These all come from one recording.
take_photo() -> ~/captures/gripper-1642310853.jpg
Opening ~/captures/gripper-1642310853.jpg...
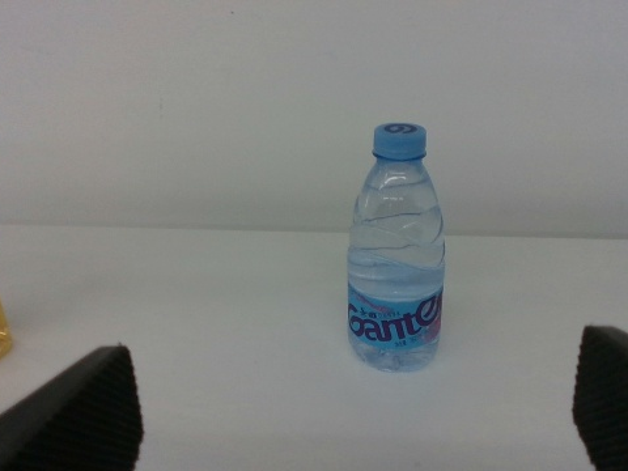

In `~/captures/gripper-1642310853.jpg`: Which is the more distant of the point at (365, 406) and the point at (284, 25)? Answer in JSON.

{"result": "point at (284, 25)"}

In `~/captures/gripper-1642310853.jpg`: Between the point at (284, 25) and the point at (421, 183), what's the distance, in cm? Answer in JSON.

{"result_cm": 30.4}

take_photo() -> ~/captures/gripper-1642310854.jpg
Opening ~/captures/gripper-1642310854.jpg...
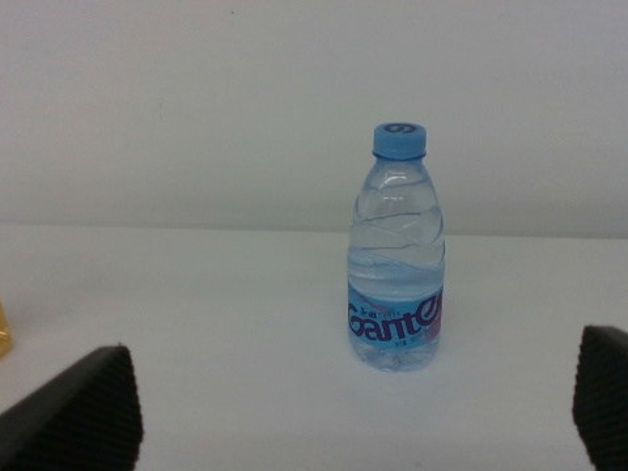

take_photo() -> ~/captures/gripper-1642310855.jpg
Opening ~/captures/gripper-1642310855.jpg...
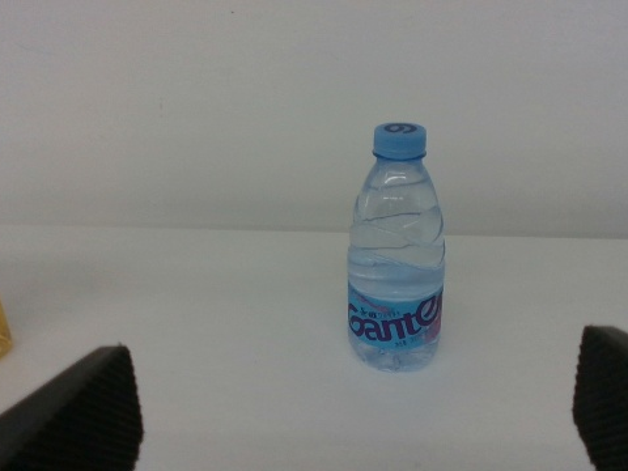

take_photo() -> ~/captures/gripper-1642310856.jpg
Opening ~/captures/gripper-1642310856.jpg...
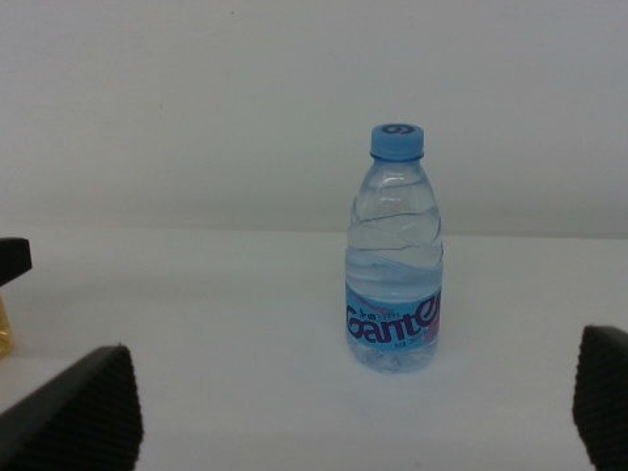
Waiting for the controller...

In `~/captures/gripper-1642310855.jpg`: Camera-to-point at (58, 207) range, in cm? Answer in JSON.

{"result_cm": 68.4}

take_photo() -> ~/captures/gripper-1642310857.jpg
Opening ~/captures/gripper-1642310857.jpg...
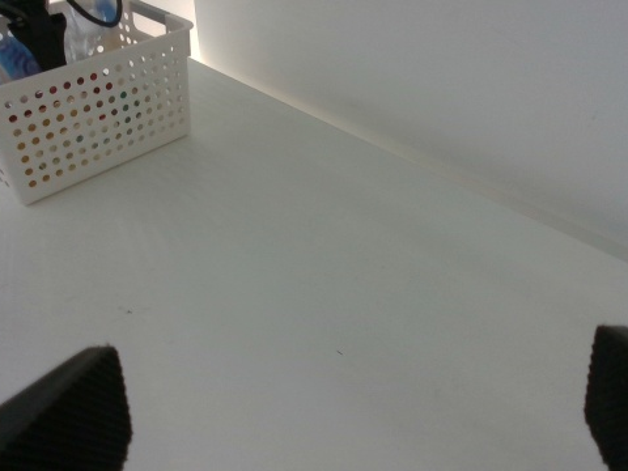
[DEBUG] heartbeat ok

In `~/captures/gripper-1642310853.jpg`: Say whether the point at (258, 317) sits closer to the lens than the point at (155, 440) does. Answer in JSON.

{"result": false}

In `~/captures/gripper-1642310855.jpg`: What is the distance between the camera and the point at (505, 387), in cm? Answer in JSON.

{"result_cm": 38.5}

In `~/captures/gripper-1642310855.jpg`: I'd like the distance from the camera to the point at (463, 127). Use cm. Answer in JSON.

{"result_cm": 59.8}

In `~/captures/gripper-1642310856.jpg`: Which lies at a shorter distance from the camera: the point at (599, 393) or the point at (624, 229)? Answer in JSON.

{"result": "point at (599, 393)"}

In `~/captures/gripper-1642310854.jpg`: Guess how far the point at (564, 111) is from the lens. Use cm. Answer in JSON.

{"result_cm": 58.1}

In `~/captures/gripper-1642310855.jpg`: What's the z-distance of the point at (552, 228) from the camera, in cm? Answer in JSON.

{"result_cm": 63.5}

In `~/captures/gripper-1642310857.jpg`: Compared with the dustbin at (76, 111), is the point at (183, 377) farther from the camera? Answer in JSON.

{"result": false}

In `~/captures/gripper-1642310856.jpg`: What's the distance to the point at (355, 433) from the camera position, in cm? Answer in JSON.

{"result_cm": 35.0}

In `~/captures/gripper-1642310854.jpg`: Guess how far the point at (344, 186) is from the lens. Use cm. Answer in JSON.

{"result_cm": 64.1}

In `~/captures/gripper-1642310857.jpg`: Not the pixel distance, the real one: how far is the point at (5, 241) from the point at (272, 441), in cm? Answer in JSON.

{"result_cm": 36.2}

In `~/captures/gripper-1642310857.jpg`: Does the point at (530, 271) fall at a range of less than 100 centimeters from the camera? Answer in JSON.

{"result": true}

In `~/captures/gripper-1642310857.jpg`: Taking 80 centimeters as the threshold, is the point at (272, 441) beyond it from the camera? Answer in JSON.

{"result": false}

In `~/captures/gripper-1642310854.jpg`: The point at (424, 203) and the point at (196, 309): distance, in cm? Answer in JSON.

{"result_cm": 22.2}

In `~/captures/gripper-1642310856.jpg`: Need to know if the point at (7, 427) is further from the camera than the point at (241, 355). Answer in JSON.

{"result": false}

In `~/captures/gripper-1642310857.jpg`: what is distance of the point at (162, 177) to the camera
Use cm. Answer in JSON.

{"result_cm": 71.2}

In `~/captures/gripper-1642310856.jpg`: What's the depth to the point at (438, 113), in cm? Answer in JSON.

{"result_cm": 59.4}

